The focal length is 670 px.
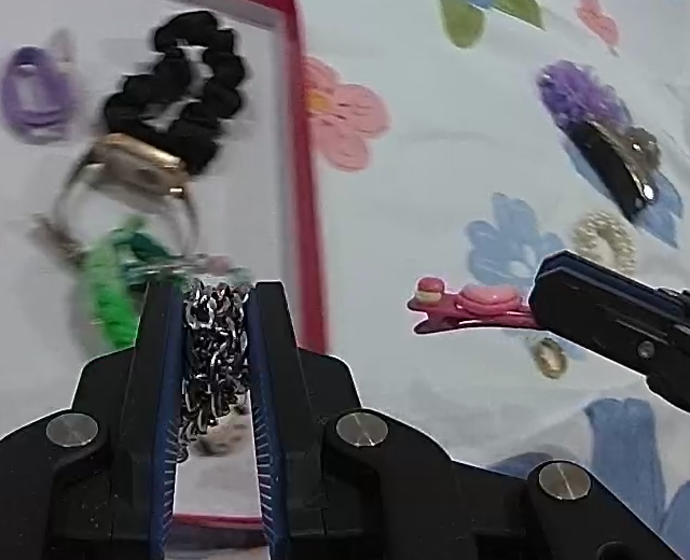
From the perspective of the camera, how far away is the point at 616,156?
1.635 feet

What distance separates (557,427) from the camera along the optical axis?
0.321m

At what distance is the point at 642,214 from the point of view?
1.667 feet

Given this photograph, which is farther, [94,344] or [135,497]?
[94,344]

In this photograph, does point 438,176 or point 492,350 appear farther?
point 438,176

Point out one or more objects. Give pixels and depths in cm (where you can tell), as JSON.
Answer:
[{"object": "silver chain", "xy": [217, 363]}, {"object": "pink hair clip", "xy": [470, 304]}, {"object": "red tray", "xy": [300, 183], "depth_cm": 29.6}, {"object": "black scrunchie", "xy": [184, 94], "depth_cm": 29.8}, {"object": "purple clip", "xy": [33, 99], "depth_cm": 26.1}]

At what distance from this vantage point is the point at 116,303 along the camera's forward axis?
0.725ft

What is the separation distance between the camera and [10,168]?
247 mm

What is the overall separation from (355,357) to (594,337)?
122 millimetres

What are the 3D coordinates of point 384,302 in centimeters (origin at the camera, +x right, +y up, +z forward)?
(1.9, -1.1, 31.8)

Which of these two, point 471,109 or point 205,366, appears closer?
point 205,366

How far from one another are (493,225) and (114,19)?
0.248 meters

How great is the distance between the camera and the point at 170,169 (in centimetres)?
26.0

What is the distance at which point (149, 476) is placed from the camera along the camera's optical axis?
79mm

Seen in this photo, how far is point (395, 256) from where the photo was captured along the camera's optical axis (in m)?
0.337

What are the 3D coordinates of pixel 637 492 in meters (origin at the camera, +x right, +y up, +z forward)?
(0.164, -0.123, 0.331)

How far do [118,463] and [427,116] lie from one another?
0.361 metres

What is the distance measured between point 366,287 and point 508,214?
135 millimetres
